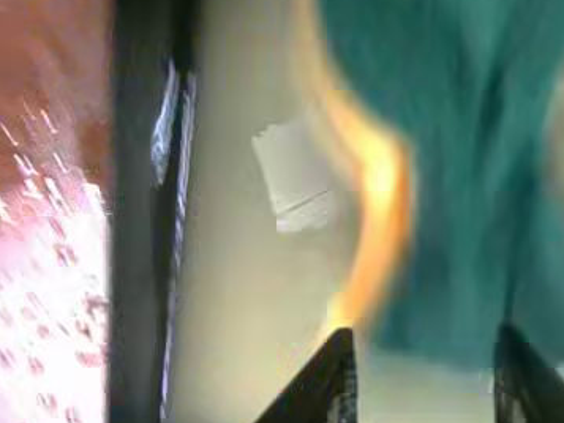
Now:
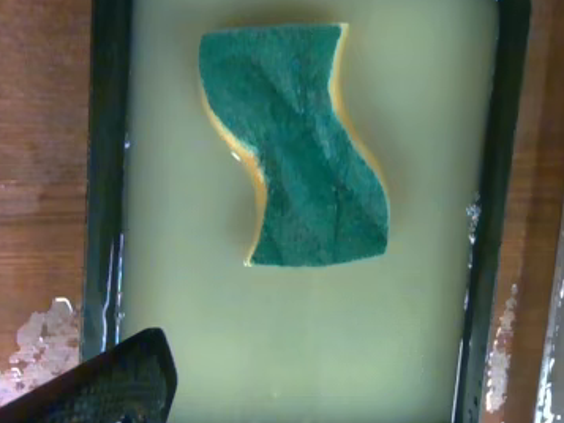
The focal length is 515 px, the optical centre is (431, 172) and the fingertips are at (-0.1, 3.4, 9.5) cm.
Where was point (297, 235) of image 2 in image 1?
[448, 324]
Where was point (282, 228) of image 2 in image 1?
[426, 311]
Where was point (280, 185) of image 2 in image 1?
[439, 245]
